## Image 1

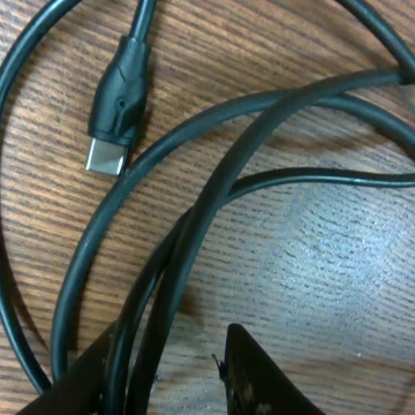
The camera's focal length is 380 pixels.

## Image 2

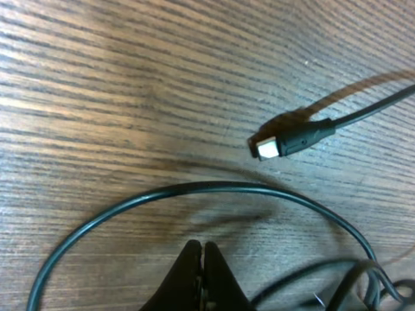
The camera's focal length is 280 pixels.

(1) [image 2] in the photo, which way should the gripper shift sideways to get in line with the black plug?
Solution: right
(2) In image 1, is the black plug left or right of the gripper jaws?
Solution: left
